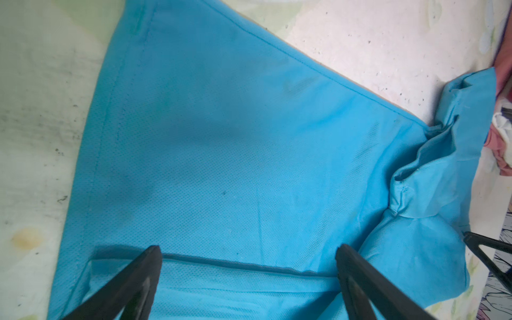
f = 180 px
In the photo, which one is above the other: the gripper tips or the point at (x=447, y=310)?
In the photo, the gripper tips are above the point at (x=447, y=310).
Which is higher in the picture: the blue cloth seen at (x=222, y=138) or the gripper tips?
In the picture, the blue cloth seen at (x=222, y=138) appears higher than the gripper tips.
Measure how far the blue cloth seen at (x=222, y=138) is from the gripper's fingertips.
I estimate 7.7cm.
